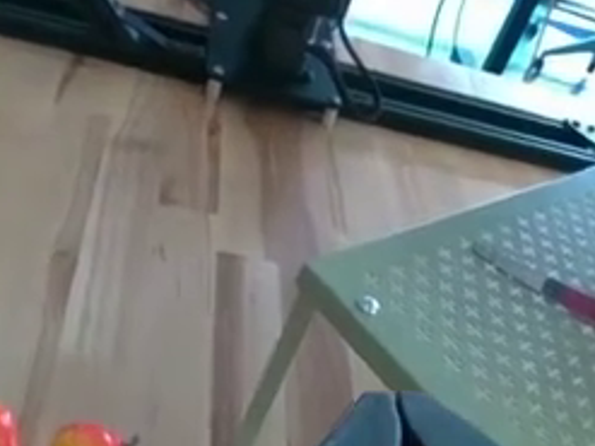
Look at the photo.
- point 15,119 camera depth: 59.3 centimeters.
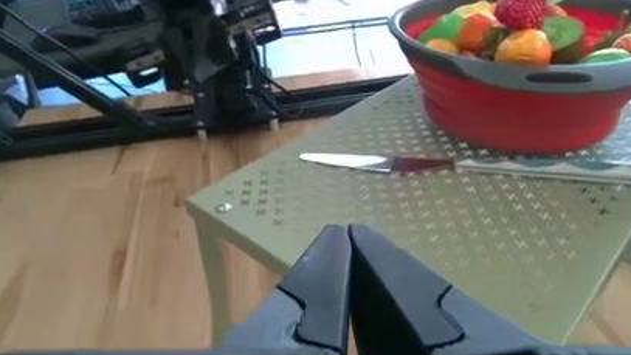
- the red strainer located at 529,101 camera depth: 29.9 centimeters.
